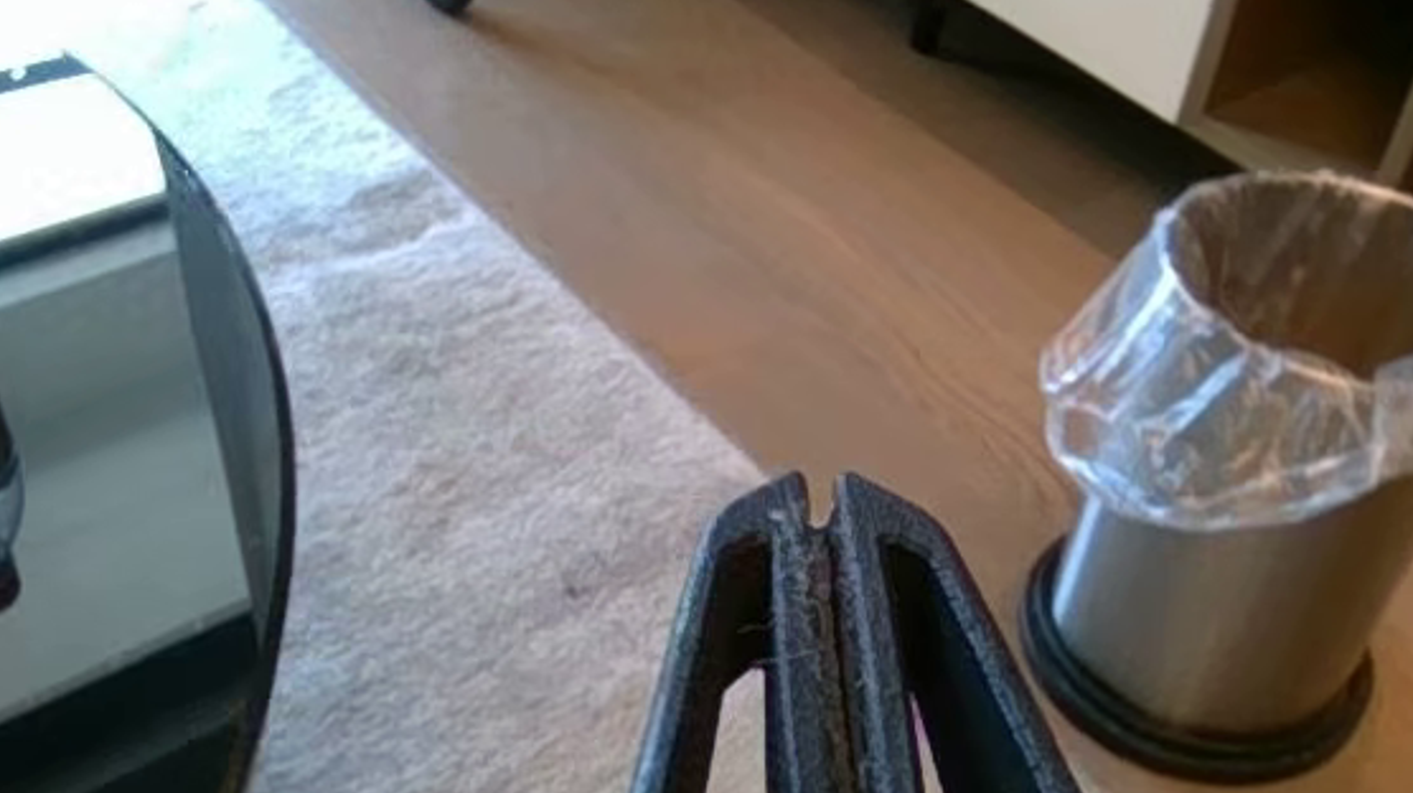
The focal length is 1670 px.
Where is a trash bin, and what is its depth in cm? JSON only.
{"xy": [1256, 491], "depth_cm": 79.5}
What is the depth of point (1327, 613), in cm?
95.1
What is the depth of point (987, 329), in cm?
135.5
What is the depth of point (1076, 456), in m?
0.880
